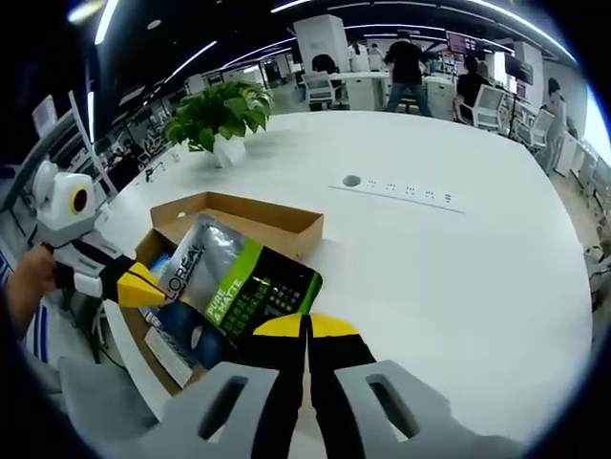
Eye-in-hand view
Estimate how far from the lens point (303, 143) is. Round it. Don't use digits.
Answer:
Sixty-three centimetres
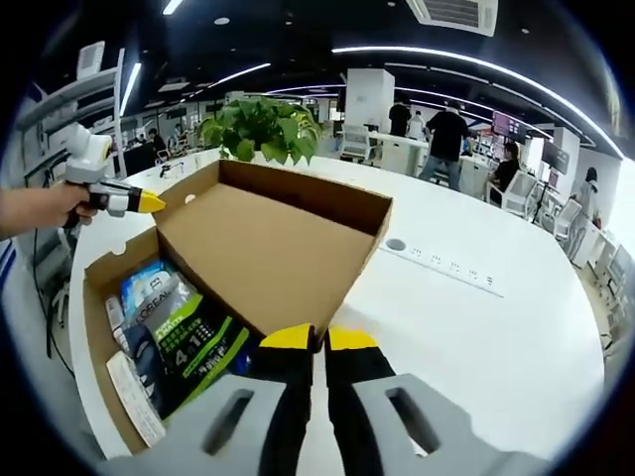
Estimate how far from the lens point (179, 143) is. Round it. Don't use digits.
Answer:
Four hundred fifty-one centimetres
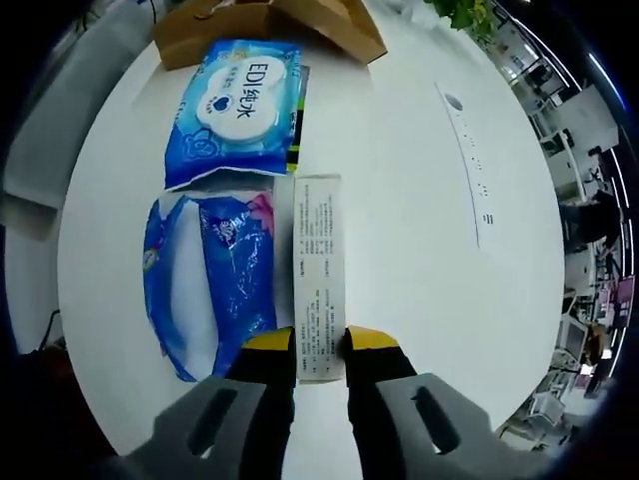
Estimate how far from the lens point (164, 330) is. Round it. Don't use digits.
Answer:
Nine centimetres
